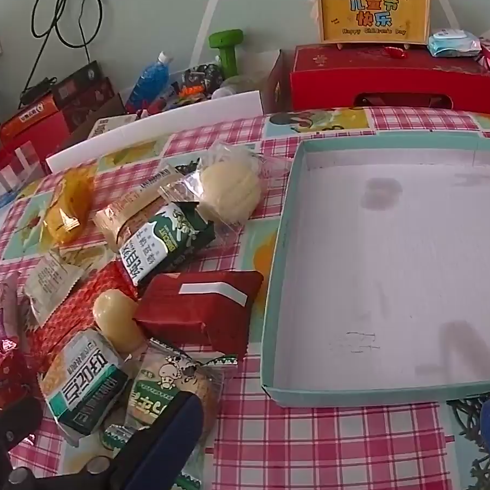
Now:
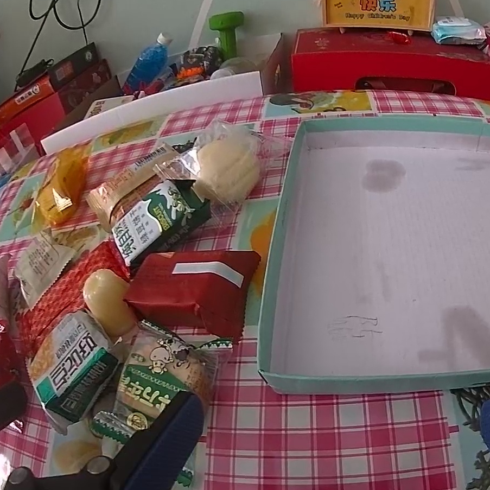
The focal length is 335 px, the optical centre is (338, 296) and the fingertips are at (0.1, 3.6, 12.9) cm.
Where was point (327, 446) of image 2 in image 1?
[328, 456]
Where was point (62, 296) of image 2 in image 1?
[71, 314]
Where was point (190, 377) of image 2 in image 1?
[197, 392]
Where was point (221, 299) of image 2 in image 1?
[226, 318]
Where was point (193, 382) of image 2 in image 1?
[200, 396]
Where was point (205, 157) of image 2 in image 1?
[208, 179]
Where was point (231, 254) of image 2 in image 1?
[235, 275]
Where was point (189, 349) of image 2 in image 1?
[196, 365]
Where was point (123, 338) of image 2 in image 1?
[133, 355]
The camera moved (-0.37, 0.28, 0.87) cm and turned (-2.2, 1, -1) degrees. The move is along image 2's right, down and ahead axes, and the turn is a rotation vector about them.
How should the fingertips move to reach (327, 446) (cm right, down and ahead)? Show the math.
Same point in image 1: (328, 456)
Lens distortion: too large to triangulate
Depth by eye ≈ 15.0 cm
Right of the camera ≈ -0.6 cm
Down from the camera ≈ 7.2 cm
Offset = (right, down, depth) - fingertips = (-0.6, 7.2, 15.0) - (0.1, 3.6, 12.9) = (-0.7, 3.6, 2.1) cm
Is that point where the fingertips would close? no
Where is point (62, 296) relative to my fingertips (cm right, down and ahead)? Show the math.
Same point in image 1: (71, 314)
Lens distortion: too large to triangulate
Depth by eye ≈ 19.0 cm
Right of the camera ≈ -21.1 cm
Down from the camera ≈ -0.1 cm
Offset = (right, down, depth) - fingertips = (-21.1, -0.1, 19.0) - (0.1, 3.6, 12.9) = (-21.2, -3.7, 6.1) cm
Is that point where the fingertips would close? no
